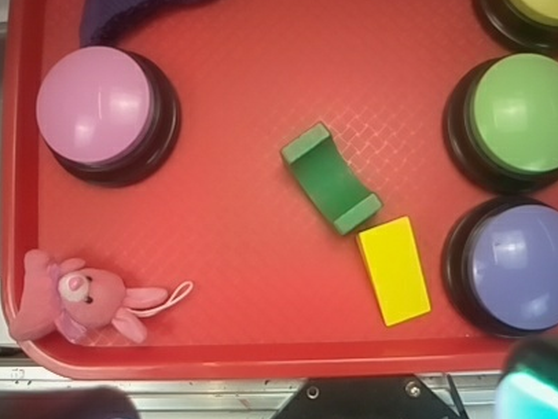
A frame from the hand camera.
**depth from camera for the surface at 271,19
A rough figure will do.**
Around 12 inches

**What's the distance to the surface at 177,150 from the camera position? A rough figure will do.**
Around 12 inches

**What is the distance between the camera and the surface at 305,50? A rough figure will do.**
Around 12 inches

**Give an estimate of the distance between the block at 331,176 and the surface at 138,142. A rough figure will do.**
Around 5 inches

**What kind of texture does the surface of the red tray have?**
A fine crisscross texture

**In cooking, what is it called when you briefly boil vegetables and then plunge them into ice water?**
Blanching

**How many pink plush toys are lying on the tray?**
One

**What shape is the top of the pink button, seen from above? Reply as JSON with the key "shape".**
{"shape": "round"}

